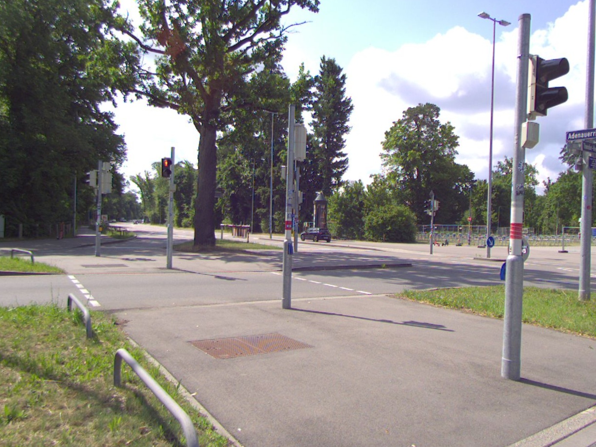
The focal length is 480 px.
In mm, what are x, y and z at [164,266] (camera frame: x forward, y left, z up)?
(13300, 3755, -1169)

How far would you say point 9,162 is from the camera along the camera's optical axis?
26.9 metres

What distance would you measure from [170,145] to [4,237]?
18202 mm

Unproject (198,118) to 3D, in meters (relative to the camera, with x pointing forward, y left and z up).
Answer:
(21.69, 4.54, 4.59)

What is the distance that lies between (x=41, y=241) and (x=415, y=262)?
19776 mm

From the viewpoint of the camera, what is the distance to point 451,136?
78.4 meters

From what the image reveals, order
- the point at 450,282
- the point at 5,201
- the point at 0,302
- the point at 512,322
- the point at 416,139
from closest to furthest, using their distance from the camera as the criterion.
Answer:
the point at 0,302 < the point at 512,322 < the point at 450,282 < the point at 5,201 < the point at 416,139

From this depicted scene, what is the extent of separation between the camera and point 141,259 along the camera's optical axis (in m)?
14.9

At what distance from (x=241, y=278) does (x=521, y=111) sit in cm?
814

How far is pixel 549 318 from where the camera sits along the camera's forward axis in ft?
24.8

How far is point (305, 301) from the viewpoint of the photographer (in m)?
8.72

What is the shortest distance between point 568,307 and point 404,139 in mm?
74004

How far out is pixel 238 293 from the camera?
9.62 meters

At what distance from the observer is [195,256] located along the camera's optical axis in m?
16.8

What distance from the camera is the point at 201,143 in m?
22.2

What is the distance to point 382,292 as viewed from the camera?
10239 millimetres

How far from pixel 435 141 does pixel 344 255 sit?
64862 millimetres

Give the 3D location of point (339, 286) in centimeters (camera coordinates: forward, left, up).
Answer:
(1105, -96, -140)

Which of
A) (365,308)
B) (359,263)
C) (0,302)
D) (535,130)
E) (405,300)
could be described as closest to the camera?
(535,130)

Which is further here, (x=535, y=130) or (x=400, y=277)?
(x=400, y=277)

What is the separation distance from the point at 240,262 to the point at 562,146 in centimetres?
945

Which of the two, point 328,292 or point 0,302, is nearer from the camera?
point 0,302

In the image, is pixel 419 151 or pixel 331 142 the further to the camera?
pixel 419 151
